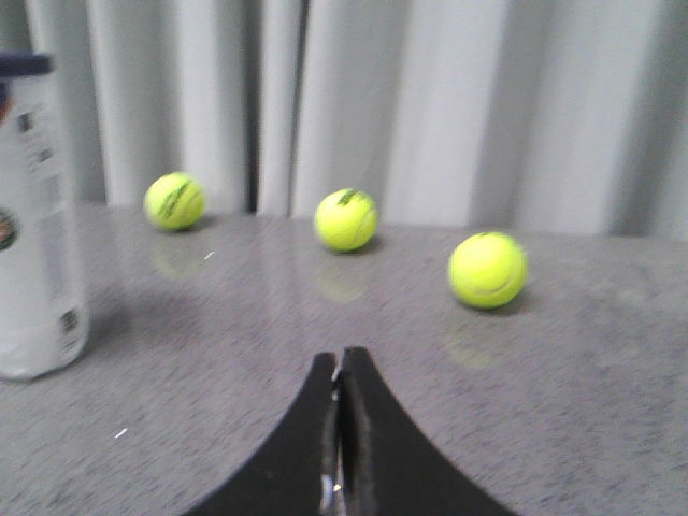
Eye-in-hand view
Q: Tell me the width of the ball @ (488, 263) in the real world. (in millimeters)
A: That'd be about 69 millimeters.
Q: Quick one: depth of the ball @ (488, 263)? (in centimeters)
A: About 46.3 centimeters from the camera.
